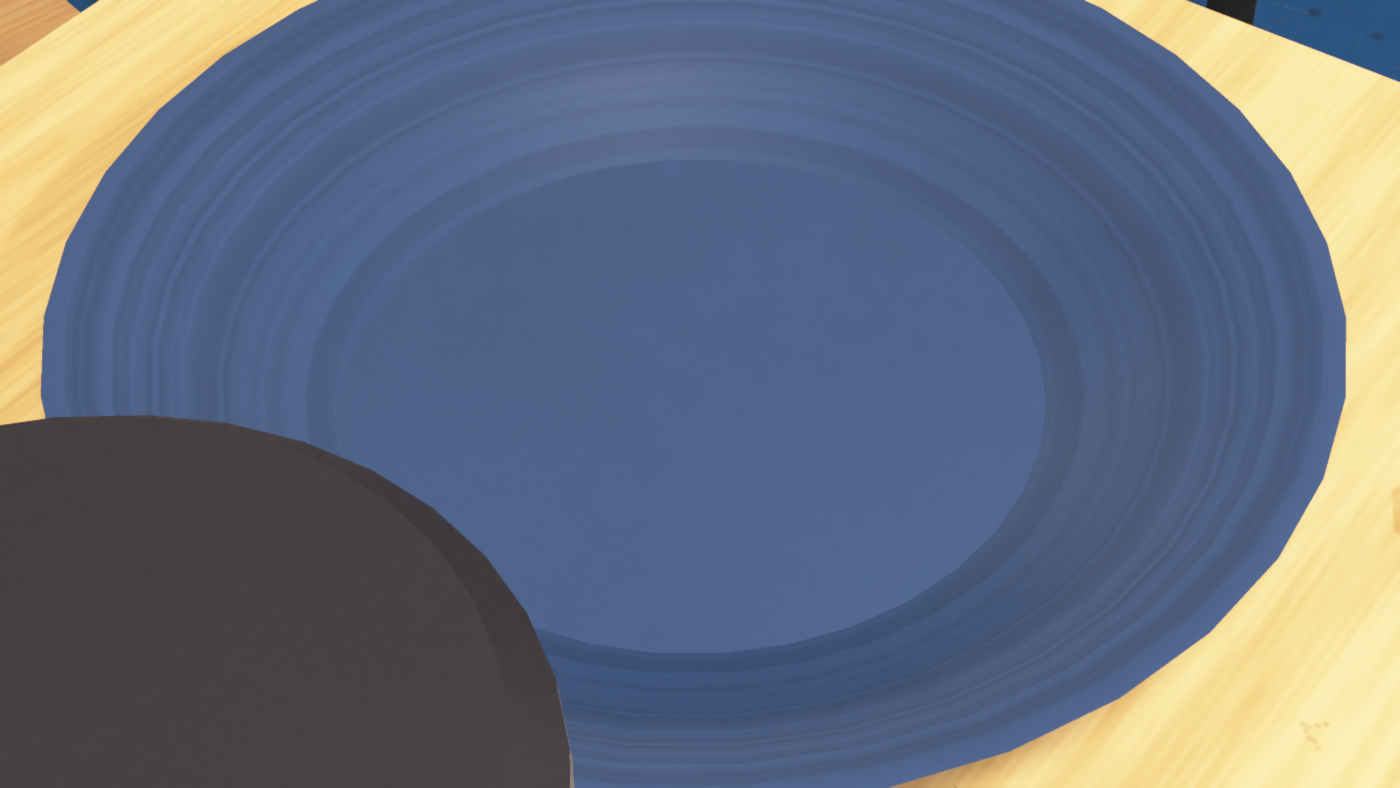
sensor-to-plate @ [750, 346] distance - 34.6 cm.
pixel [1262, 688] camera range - 30.7 cm.
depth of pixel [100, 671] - 17.0 cm.
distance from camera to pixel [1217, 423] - 31.7 cm.
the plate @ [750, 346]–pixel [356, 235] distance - 6.1 cm.
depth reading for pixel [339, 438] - 33.3 cm.
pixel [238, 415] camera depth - 32.8 cm.
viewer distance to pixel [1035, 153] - 36.3 cm.
